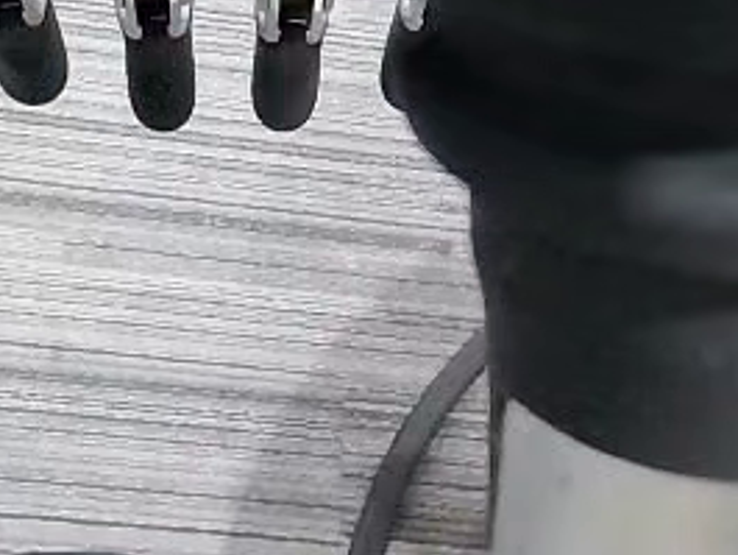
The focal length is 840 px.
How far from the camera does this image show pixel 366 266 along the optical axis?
0.63 meters

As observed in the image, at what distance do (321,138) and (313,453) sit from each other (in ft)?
0.81

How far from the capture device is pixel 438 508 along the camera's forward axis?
572mm

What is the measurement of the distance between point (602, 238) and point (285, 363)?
54.0cm

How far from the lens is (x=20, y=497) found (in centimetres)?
51.4

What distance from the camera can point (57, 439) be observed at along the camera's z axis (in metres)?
0.53

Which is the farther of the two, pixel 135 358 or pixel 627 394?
pixel 135 358

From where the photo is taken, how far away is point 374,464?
57.8cm

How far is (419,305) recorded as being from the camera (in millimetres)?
628

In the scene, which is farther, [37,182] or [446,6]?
[37,182]

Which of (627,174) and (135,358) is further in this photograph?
(135,358)

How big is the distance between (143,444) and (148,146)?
227 millimetres

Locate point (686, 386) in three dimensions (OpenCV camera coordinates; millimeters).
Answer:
(21, 7, 61)

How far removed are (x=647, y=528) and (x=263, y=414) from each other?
51.9 centimetres

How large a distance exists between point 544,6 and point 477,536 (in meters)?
0.56

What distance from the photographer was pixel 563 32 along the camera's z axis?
0.05 meters

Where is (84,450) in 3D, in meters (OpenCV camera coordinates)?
(-0.189, 0.115, 0.534)

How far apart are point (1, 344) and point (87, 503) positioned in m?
0.12

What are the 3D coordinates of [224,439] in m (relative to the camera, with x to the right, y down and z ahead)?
(-0.099, 0.110, 0.560)

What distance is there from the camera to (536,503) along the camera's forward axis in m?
0.07

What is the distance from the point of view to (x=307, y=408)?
1.906 feet
